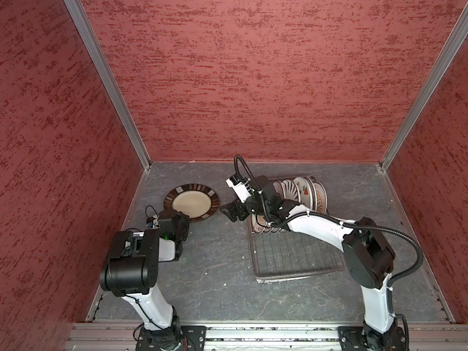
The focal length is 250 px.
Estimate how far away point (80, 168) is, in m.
0.803
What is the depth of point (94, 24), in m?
0.812
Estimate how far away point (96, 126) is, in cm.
88.9
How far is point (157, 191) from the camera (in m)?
1.135
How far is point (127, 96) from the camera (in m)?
1.012
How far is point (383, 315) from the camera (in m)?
0.604
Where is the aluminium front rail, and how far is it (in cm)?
(231, 348), 73.8 cm
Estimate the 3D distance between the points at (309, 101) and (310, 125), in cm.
12.3
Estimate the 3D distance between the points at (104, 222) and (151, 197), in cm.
22.0
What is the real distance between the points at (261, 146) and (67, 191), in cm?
78.0
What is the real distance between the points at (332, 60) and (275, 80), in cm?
21.4
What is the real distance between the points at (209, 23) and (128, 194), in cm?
76.5
